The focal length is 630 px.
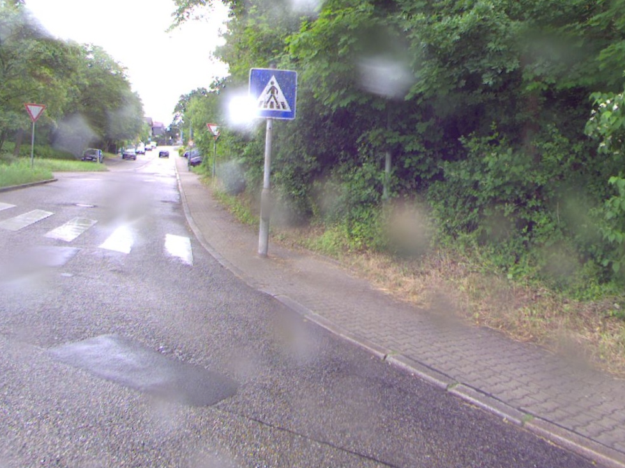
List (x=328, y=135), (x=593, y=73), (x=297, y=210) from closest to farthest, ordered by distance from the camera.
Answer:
(x=593, y=73), (x=328, y=135), (x=297, y=210)

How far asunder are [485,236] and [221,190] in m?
18.5

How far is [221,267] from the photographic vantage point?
32.9 ft

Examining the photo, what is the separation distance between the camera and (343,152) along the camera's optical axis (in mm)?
12728

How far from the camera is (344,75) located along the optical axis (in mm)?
10321

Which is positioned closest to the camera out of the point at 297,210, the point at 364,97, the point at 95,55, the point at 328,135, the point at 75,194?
the point at 364,97

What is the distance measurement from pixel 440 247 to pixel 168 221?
28.2ft

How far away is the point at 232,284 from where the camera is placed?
29.0 ft

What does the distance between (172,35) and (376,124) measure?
21.2m

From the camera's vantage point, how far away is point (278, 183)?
47.4 ft

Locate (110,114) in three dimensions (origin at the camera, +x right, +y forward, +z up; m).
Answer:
(-20.93, 65.94, 12.07)

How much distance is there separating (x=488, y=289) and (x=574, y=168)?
191 cm

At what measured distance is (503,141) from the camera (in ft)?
32.3

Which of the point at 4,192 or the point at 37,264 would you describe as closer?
the point at 37,264

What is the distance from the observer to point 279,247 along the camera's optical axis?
485 inches

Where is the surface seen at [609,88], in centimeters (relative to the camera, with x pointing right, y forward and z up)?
(428, 877, 201)

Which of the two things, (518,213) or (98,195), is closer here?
(518,213)

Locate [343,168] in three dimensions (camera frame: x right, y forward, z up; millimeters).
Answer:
(619, 12118, 1236)

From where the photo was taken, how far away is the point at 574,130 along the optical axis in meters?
9.50

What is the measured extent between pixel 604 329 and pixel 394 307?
7.88 ft

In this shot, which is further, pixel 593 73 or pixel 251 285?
pixel 251 285

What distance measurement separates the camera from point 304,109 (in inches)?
458

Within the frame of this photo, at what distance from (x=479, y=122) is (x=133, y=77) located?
6802cm
